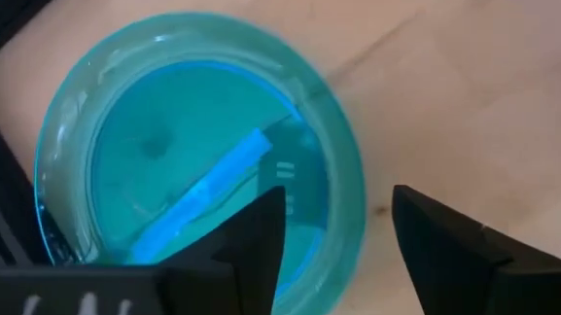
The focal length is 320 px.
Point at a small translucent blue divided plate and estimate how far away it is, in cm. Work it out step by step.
Location: (194, 119)
Edges: (47, 116), (363, 197)
Apparent size = sqrt((363 - 47)^2 + (197 - 116)^2) = 326 px
Physical size ≈ 15.5 cm
Depth = focal length * physical size / apparent size = 320 * 15.5 / 326 = 15.2 cm
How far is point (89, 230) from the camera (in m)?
0.148
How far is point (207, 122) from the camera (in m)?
0.140
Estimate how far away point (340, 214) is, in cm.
13.4
